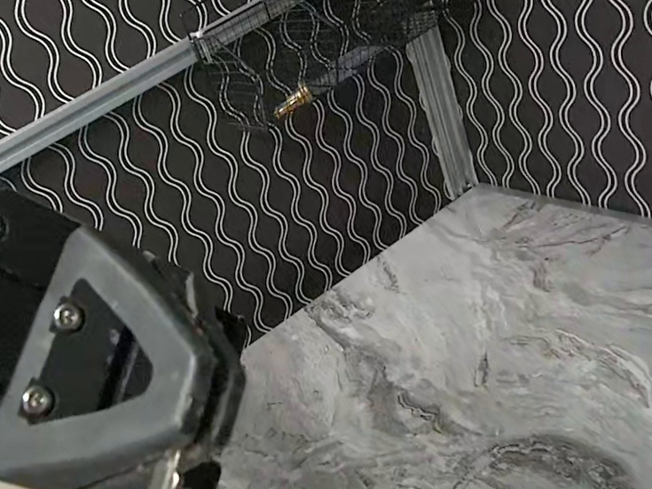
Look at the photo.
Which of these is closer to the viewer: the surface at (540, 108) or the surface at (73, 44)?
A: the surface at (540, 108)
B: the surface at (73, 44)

B

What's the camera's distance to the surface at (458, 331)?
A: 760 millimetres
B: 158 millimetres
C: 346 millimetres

A

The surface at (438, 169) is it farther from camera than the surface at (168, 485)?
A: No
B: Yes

B

